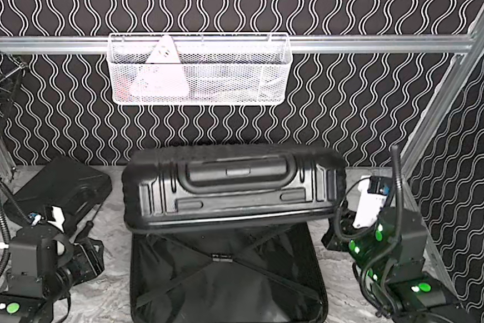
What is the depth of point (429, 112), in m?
1.092
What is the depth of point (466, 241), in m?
0.978
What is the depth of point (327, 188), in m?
0.695
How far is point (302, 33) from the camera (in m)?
0.960
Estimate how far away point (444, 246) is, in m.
1.081
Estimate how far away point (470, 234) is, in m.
0.970
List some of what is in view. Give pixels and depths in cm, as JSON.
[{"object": "white triangular card", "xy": [160, 74], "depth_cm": 90.4}]
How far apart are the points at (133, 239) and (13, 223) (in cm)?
36.6
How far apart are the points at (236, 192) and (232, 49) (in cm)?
41.6
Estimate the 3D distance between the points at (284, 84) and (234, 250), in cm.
40.3
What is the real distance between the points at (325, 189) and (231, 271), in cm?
30.8
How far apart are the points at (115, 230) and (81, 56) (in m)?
0.439
